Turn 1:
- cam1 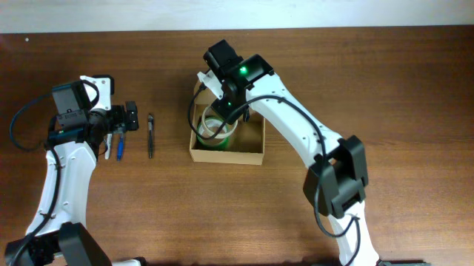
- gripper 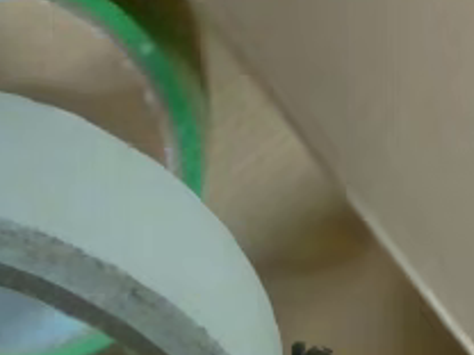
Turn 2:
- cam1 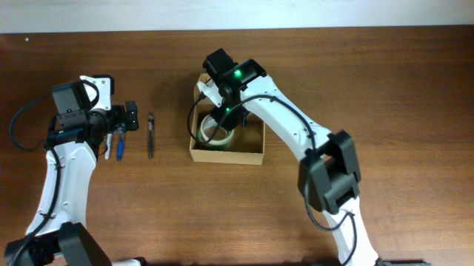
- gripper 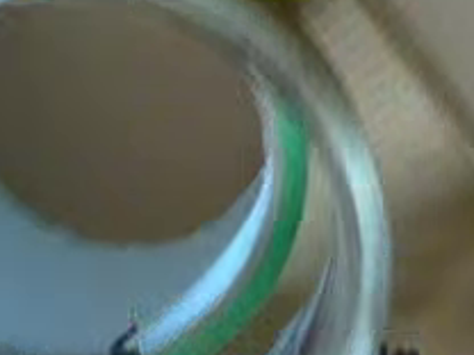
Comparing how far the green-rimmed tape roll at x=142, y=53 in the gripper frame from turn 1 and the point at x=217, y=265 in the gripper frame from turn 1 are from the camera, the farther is the green-rimmed tape roll at x=142, y=53 in the gripper frame from turn 1.
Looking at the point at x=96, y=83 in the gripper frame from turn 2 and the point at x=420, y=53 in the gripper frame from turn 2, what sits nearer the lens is the point at x=420, y=53 in the gripper frame from turn 2.
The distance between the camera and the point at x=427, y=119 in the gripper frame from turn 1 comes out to 5 inches.
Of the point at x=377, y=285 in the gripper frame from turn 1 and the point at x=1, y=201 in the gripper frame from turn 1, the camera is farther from the point at x=377, y=285 in the gripper frame from turn 1.
